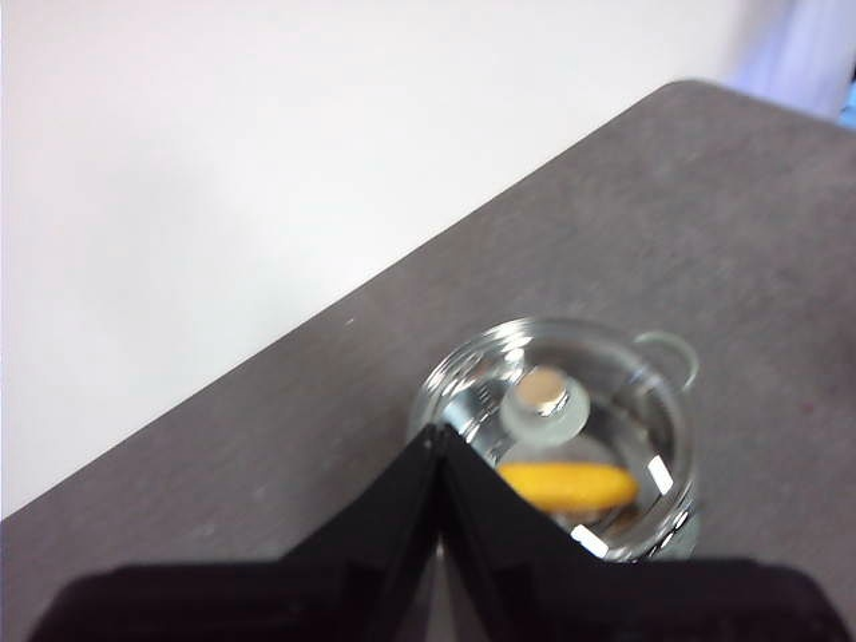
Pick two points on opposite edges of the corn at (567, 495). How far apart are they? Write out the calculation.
Physical size: about 4.6 cm
Edges: (567, 462), (567, 514)
Size in the image = 514 - 462 = 52 px
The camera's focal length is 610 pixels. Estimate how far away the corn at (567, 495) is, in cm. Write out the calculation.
Depth = focal length * physical size / size in the image = 610 * 4.6 / 52 = 54.0 cm
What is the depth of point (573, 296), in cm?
80.2
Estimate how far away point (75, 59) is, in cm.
54.2
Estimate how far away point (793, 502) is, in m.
0.576
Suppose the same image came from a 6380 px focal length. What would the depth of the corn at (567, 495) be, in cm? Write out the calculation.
Depth = focal length * physical size / size in the image = 6380 * 4.6 / 52 = 564.4 cm
